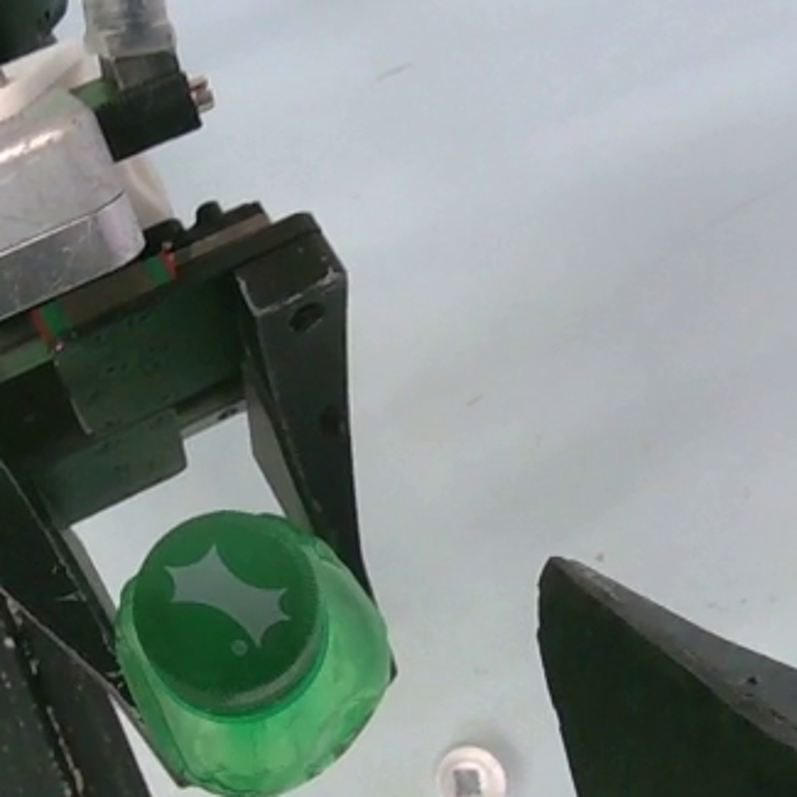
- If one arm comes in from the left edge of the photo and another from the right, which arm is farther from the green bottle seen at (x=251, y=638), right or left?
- right
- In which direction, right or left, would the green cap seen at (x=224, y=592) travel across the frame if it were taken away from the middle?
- left
